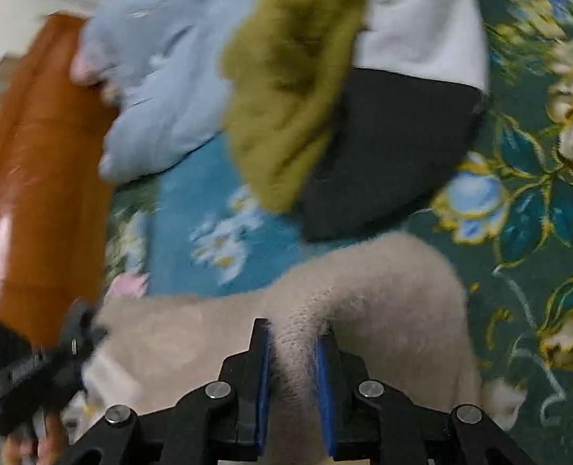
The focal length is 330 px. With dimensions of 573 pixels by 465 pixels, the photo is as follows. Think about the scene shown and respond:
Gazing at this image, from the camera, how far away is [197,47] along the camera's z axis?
57.6 cm

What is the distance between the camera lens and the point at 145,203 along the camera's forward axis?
30.05 inches

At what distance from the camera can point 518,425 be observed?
15.5cm

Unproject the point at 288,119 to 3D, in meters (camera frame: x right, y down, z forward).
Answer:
(0.002, -0.120, 0.331)

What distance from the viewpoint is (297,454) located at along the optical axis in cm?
10.1

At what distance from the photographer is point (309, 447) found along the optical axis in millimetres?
100

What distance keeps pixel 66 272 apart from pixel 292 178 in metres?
1.04

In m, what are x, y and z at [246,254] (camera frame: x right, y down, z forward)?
(-0.050, 0.027, 0.411)

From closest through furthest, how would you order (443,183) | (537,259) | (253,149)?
(537,259)
(443,183)
(253,149)

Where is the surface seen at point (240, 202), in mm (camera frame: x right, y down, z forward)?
(-63, -41, 443)

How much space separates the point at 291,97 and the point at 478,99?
0.19m

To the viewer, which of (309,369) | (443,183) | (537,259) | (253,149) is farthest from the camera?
(253,149)

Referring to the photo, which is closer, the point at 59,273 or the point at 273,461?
the point at 273,461

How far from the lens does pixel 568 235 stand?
0.16 meters

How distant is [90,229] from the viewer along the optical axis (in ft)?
3.54

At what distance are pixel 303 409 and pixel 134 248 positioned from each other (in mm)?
790

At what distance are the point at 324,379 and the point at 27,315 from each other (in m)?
1.21

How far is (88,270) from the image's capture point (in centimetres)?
104.3

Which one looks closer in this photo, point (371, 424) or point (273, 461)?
point (371, 424)

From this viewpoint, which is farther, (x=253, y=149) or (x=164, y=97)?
(x=164, y=97)

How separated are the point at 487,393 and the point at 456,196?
154 millimetres

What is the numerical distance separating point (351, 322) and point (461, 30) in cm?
24.6

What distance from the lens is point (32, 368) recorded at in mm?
191
